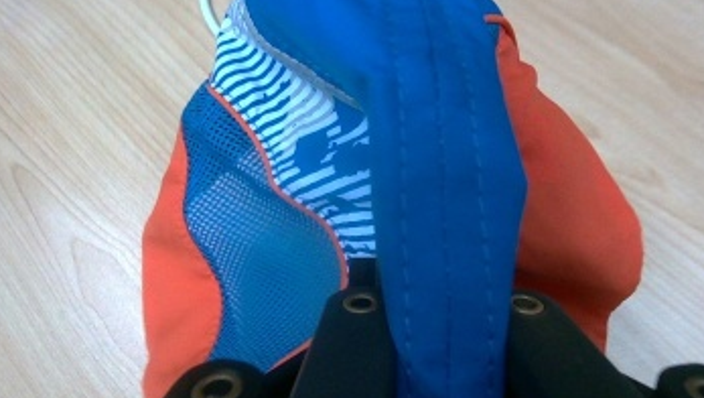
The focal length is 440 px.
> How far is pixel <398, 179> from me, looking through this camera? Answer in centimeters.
Roughly 7.6 cm.
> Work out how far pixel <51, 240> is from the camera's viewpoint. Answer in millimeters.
Somewhere near 232 mm.
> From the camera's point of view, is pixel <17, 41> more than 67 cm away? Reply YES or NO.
NO.
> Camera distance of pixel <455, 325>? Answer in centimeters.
Roughly 6.9 cm from the viewpoint.
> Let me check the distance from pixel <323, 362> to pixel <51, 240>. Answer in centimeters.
Just about 22.6 cm.
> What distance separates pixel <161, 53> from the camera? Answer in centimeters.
Maybe 26.6 cm.
